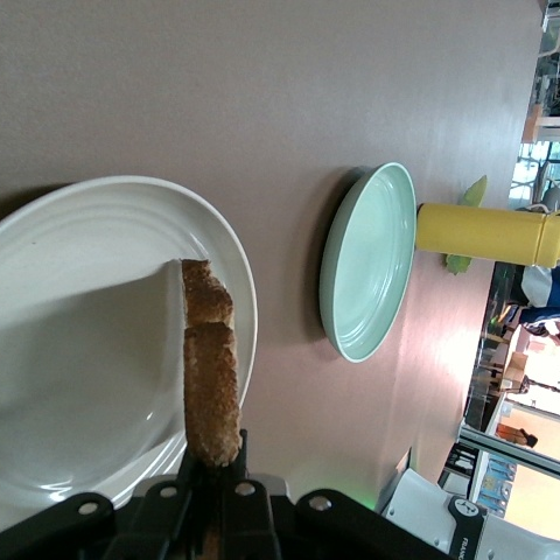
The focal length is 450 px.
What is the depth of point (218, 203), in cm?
28.0
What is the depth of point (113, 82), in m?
0.205
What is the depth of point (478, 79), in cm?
73.0
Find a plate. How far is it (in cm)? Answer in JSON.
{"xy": [366, 261], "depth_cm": 48.5}
